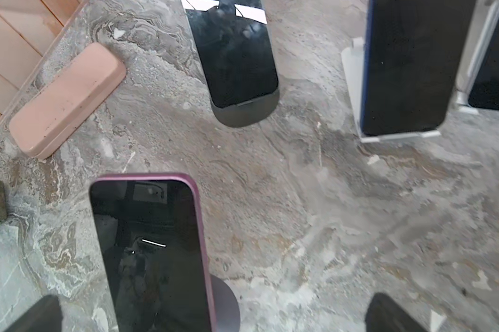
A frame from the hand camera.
Would the gripper miss the purple-cased phone by more than 2 cm if it went straight ahead? (yes/no) yes
Left or right: which way does the purple-cased phone travel to reach the dark grey phone stand at [257, 112] in this shot? right
Would 40 cm of travel straight ahead put the fingertips further forward than the dark grey phone stand at [257, 112]? (yes/no) yes
Does the dark grey phone stand at [257, 112] need to move down or up in the image so that it reaches the purple-cased phone? down
